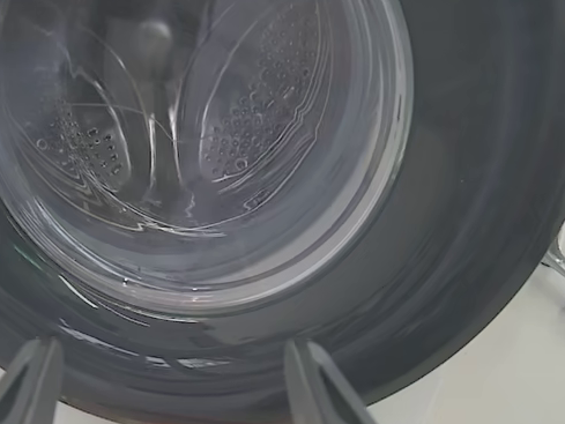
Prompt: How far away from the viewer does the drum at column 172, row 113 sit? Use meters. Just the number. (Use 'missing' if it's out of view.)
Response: 0.462

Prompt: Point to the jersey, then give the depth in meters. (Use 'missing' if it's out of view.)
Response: missing

